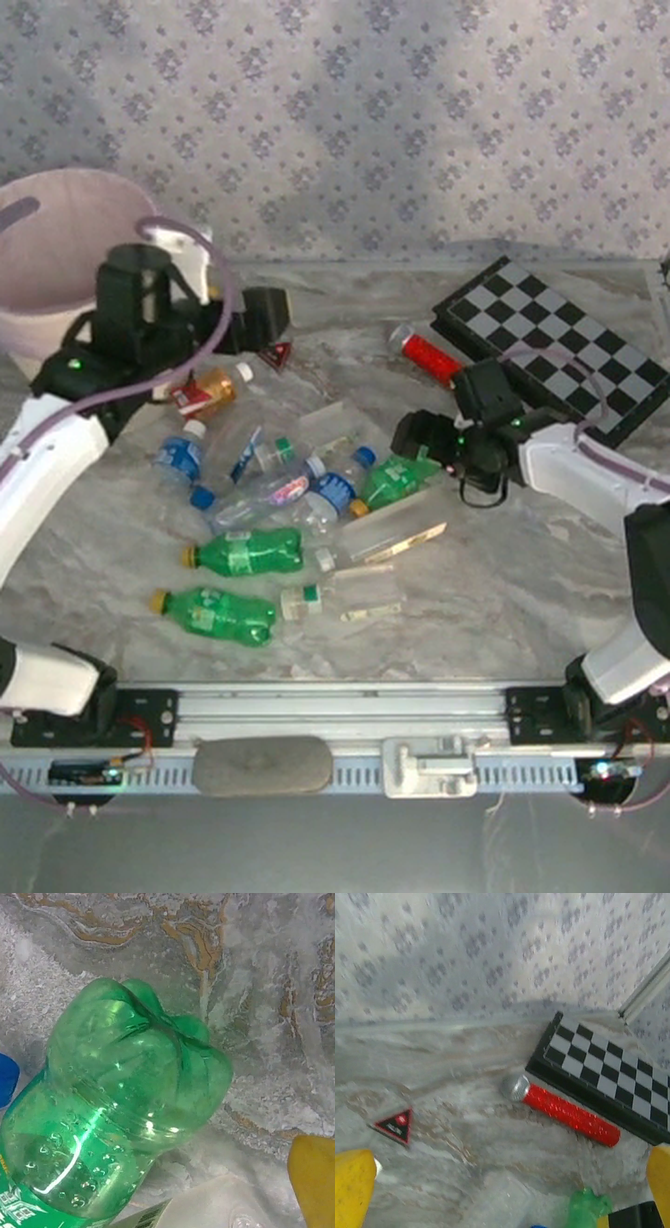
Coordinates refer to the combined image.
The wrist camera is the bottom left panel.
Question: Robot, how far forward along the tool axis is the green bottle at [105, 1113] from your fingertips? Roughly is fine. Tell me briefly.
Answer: 12 millimeters or so.

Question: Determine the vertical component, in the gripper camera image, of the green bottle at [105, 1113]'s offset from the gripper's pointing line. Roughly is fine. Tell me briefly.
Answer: Estimate: 5 millimeters up.

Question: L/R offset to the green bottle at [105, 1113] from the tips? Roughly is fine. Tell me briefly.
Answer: My estimate is 6 millimeters left.

